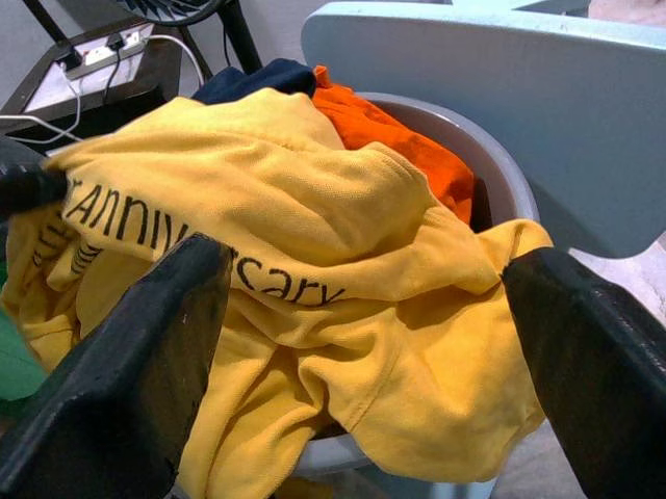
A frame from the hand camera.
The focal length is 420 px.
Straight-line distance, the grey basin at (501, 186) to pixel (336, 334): 17.9 cm.
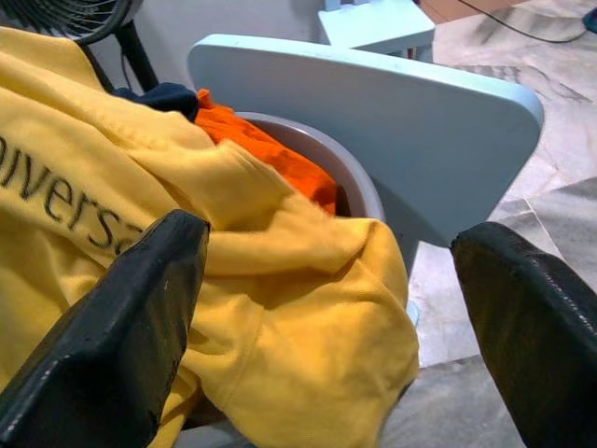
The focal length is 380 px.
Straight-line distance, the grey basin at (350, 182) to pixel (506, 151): 13.2 cm.
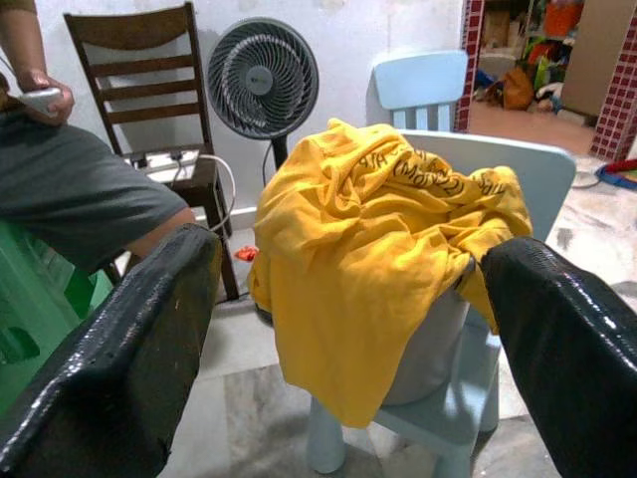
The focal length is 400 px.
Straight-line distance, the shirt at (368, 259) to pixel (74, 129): 69.6 cm.
